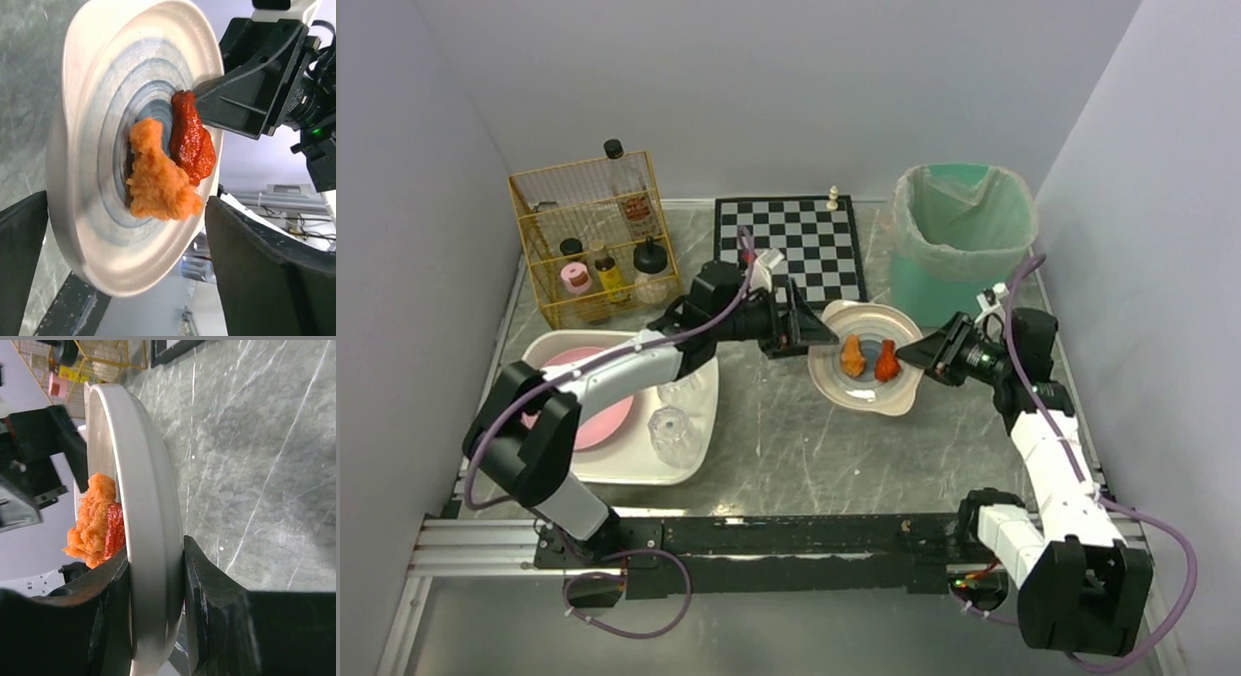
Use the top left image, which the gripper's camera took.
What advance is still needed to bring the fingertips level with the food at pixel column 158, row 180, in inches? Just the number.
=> 0.9
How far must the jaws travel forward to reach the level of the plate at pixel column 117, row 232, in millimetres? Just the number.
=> 5
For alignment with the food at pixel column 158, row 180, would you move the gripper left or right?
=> right
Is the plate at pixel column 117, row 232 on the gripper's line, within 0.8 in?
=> No
